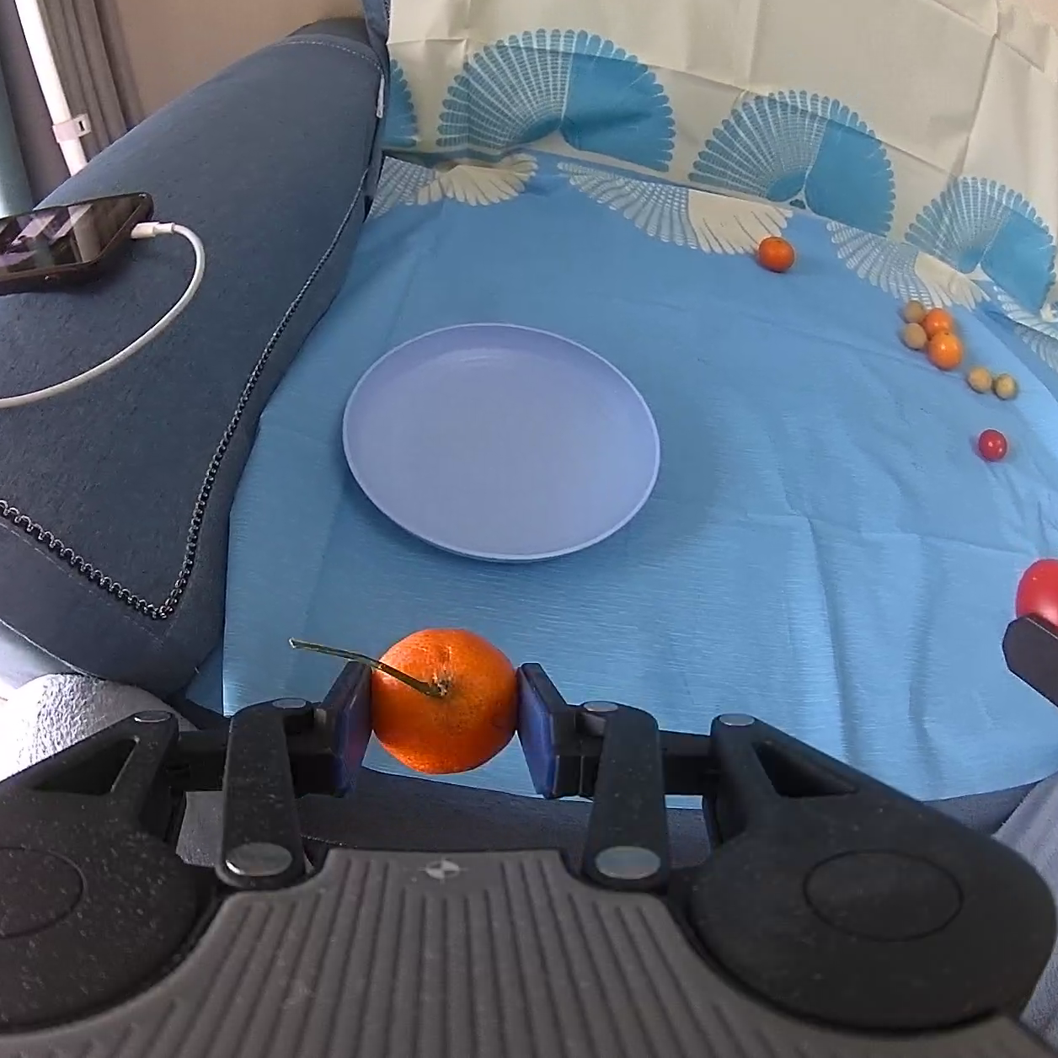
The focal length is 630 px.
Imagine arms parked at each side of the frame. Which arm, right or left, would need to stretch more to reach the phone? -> right
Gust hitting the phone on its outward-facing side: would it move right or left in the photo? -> right
